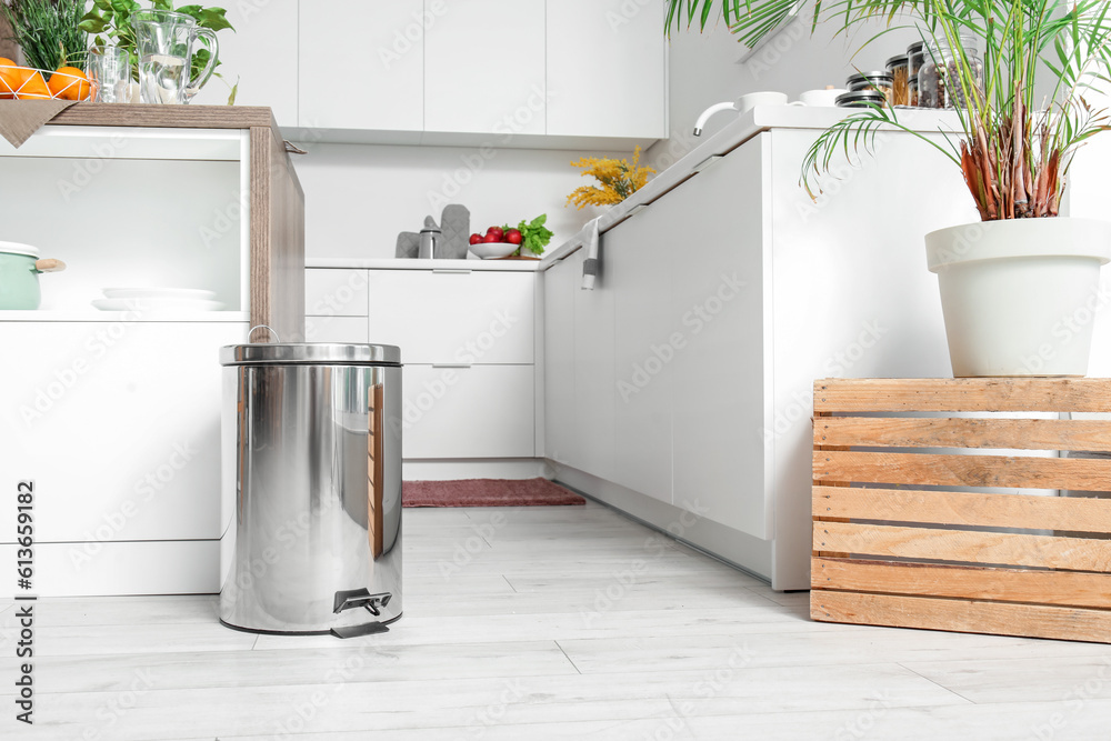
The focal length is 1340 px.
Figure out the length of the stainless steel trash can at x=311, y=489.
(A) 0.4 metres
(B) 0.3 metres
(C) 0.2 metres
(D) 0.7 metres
A
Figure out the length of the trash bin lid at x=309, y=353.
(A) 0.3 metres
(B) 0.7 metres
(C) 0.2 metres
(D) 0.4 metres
A
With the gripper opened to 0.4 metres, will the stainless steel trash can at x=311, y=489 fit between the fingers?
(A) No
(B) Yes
B
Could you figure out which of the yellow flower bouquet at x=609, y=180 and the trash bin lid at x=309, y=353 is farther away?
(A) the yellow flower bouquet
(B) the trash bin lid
A
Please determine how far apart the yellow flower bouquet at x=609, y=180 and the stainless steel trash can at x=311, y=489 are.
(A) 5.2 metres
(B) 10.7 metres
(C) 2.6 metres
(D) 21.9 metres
C
